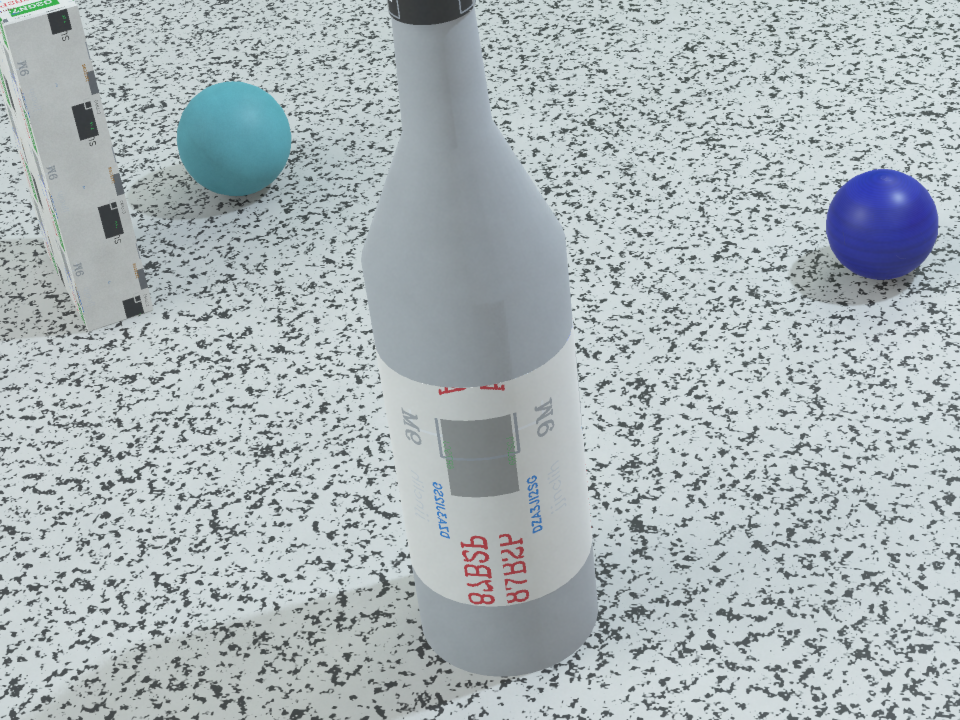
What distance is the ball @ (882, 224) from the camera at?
92.7 cm

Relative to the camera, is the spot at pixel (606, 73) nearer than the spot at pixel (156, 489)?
No

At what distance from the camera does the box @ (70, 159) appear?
94.4 cm

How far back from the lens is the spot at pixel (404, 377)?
68.6 cm

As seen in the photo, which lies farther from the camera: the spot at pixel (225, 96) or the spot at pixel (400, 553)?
The spot at pixel (225, 96)

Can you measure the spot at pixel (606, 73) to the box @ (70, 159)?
38.0 cm

